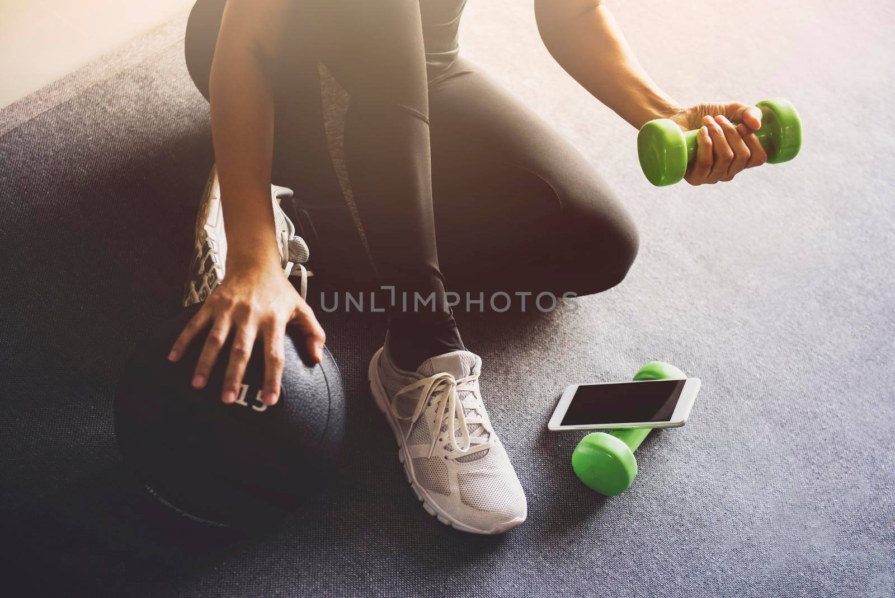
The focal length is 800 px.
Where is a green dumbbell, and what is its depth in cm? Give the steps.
Pixel: (682, 144)
Edges: (637, 155), (800, 125)
Size in the image = sqrt((800 - 637)**2 + (155 - 125)**2) = 166 px
True size ~ 15.9 cm
Depth = focal length * true size / size in the image = 800 * 15.9 / 166 = 76.6 cm
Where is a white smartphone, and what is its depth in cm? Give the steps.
Pixel: (626, 405)
Edges: (554, 412), (696, 397)
Size in the image = sqrt((696 - 554)**2 + (412 - 397)**2) = 143 px
True size ~ 16.5 cm
Depth = focal length * true size / size in the image = 800 * 16.5 / 143 = 92.3 cm
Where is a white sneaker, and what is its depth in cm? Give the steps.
Pixel: (450, 442)
Edges: (387, 341), (499, 533)
Size in the image = sqrt((499 - 387)**2 + (533 - 341)**2) = 222 px
True size ~ 23.7 cm
Depth = focal length * true size / size in the image = 800 * 23.7 / 222 = 85.4 cm
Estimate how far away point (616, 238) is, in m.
0.958
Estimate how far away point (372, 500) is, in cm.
85.7
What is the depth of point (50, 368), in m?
0.881
